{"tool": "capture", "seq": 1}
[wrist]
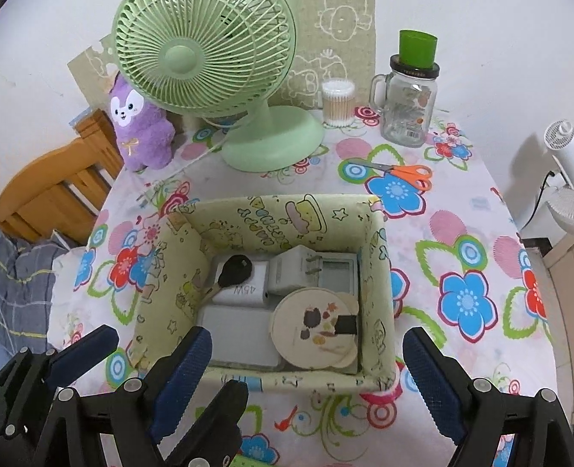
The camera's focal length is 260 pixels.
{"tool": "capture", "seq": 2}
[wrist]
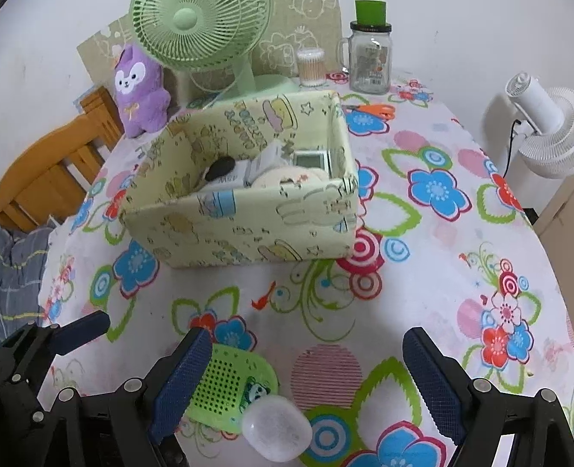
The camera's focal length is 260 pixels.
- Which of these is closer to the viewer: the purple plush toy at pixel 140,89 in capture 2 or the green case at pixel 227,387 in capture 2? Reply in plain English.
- the green case
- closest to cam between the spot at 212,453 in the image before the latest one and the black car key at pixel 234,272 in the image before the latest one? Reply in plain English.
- Looks like the spot at 212,453 in the image before the latest one.
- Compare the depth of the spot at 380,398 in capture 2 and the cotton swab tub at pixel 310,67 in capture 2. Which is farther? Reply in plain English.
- The cotton swab tub at pixel 310,67 in capture 2, it's more distant.
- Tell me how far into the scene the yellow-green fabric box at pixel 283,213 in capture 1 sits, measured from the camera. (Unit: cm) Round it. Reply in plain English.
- Around 24 cm.
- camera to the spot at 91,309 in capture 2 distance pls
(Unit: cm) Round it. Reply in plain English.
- That's 26 cm.
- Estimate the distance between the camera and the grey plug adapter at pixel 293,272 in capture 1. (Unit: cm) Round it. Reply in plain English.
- The depth is 24 cm.
